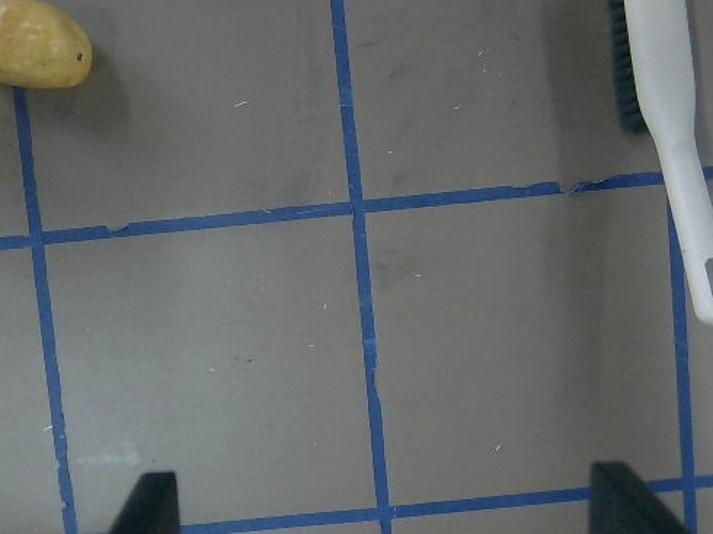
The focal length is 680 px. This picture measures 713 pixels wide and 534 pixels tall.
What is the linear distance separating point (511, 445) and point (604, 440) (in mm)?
72

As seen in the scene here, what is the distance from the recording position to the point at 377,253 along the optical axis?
1.684 ft

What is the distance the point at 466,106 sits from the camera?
504 millimetres

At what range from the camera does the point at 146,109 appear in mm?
496

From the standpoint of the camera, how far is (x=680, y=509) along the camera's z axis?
54.4 cm

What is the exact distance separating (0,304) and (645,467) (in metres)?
0.512

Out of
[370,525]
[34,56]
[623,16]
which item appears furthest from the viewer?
[370,525]

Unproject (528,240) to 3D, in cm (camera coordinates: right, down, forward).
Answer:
(13.0, -2.0, 51.7)

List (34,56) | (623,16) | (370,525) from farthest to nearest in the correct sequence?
(370,525)
(623,16)
(34,56)

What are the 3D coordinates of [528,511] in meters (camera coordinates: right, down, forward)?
(0.134, 0.190, 0.540)

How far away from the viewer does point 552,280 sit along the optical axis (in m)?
0.521

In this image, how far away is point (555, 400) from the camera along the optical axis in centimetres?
53.1

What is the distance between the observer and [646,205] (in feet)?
1.698

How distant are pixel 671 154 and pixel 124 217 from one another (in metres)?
0.392

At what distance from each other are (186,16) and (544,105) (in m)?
0.274

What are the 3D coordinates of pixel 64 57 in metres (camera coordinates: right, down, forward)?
(-0.204, -0.146, 0.458)

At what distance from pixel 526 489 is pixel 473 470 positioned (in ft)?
0.143

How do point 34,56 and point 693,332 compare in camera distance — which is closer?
point 34,56

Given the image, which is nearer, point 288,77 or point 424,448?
point 288,77

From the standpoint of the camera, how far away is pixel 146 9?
488mm

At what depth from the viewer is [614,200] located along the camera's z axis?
516 mm

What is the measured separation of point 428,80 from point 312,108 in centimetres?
8.9

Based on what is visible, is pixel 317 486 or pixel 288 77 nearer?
pixel 288 77
